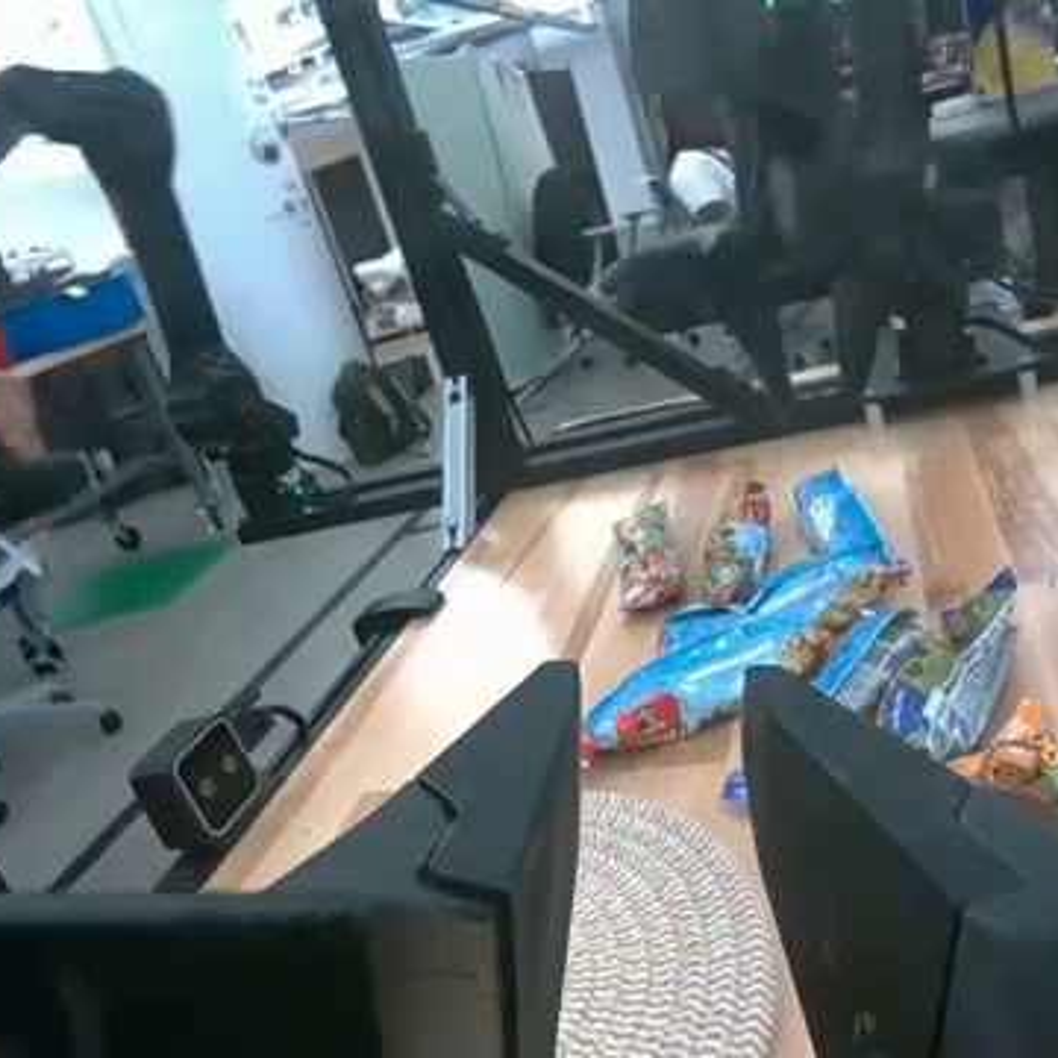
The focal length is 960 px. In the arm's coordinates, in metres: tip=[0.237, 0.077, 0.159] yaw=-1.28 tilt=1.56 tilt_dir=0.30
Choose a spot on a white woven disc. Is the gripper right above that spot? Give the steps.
White woven disc: pixel (671, 974)
Going straight down, the gripper lands: below the image
Offset right in the image: about -0.025 m
Offset up in the image: about 0.132 m
Image right, in the arm's axes = (cos(yaw), sin(yaw)) = (cos(-1.28), sin(-1.28)) = (0.287, -0.958)
Image up, in the arm's axes = (-sin(yaw), cos(yaw)) = (0.958, 0.287)
Move = offset right * image right + offset up * image up = -0.025 * (0.287, -0.958) + 0.132 * (0.958, 0.287) = (0.119, 0.062) m
Target = tip + move = (0.237, 0.077) + (0.119, 0.062) = (0.356, 0.139) m
Length of the move = sqrt(0.119^2 + 0.062^2) = 0.134 m
Lined up (within 0.02 m)? 0.134 >= 0.02, so no
